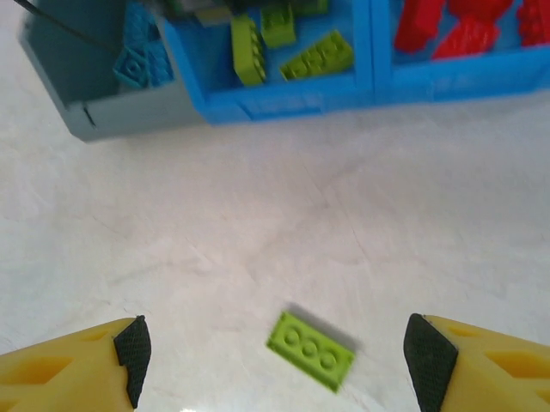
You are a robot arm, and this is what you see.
The estimated depth of the surface at (x=417, y=262) from the camera is 25.9 cm.
Of the green brick seen at (x=311, y=351) and the surface at (x=83, y=233), the camera is farther from the surface at (x=83, y=233).
distance from the green brick seen at (x=311, y=351) to the table seen at (x=258, y=215) is roughly 12.4 cm
